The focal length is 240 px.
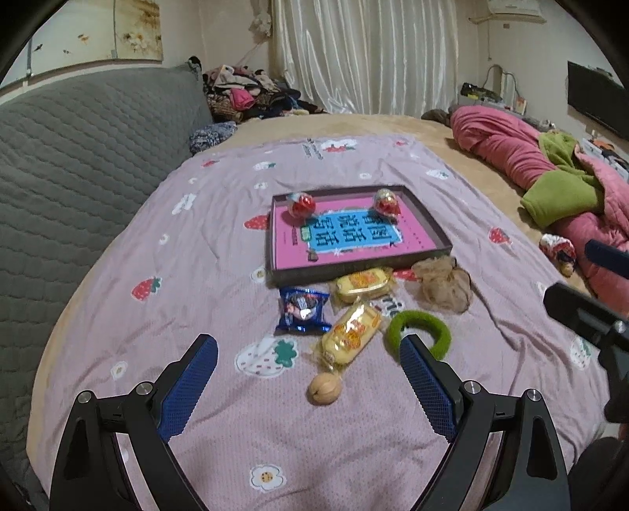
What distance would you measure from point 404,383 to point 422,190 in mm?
484

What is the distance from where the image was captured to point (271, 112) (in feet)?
5.120

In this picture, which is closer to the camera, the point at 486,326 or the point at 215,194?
the point at 486,326

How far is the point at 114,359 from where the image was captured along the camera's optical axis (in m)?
0.255

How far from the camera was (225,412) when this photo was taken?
0.221m

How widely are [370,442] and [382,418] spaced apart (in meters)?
0.029

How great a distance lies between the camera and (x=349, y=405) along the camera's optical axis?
226mm

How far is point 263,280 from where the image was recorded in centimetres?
37.5

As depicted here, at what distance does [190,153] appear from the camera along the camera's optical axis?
3.421 feet

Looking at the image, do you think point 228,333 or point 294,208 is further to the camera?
point 294,208

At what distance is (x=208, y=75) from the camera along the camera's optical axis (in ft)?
4.687

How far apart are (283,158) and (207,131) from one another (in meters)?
0.741

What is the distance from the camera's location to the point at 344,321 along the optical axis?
27.5cm

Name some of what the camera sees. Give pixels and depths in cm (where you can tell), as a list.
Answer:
- tan mesh pouch (444, 285)
- pink book (287, 244): 43.3 cm
- grey quilted headboard (79, 157)
- walnut (324, 388): 22.6 cm
- blue snack packet (304, 309): 30.5 cm
- green fuzzy ring (419, 332)

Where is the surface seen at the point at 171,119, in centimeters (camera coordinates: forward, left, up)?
(87.2, 67.8, 72.9)

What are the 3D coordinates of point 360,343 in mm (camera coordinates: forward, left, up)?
(264, -56, -84)

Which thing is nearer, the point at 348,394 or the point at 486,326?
the point at 348,394

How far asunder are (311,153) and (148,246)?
0.577m
